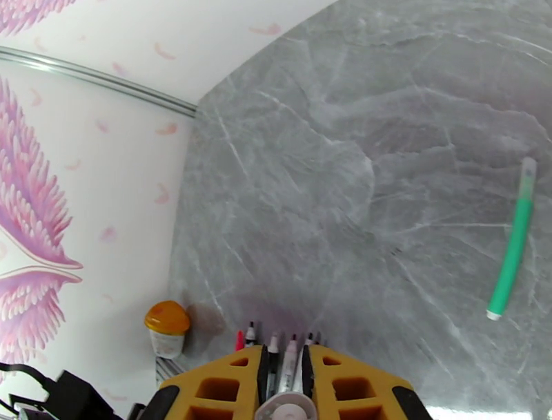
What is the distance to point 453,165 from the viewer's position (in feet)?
0.767

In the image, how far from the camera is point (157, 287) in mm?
724

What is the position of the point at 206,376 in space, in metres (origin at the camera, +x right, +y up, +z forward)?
(-0.021, -0.044, 0.066)

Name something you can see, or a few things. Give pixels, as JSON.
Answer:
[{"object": "stubby round cap", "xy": [286, 409]}]

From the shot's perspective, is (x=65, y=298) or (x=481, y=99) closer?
(x=481, y=99)

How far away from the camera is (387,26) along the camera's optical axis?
12.43 inches

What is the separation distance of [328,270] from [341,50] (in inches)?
12.20

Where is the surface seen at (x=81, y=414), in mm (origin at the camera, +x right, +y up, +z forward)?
(-126, -126, 106)

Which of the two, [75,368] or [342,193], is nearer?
[342,193]

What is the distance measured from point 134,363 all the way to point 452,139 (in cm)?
85.8

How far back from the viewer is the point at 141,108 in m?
0.718

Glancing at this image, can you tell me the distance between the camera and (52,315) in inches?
20.23

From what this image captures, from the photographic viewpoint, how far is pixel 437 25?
0.257m

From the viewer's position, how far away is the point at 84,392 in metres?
0.121

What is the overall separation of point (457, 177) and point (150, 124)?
2.527 ft

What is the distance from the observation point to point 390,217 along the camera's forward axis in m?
0.278

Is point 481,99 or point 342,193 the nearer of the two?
point 481,99

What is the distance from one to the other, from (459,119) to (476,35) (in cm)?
11.4
